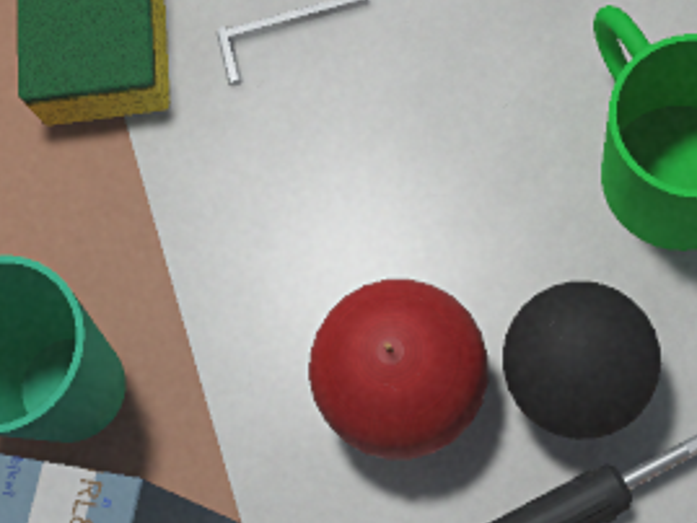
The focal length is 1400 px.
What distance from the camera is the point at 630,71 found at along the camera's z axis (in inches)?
22.62

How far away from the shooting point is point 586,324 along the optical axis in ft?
1.83

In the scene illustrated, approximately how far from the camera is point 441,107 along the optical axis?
0.66m

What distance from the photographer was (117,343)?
0.66m

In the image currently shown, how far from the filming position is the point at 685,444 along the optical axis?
592mm
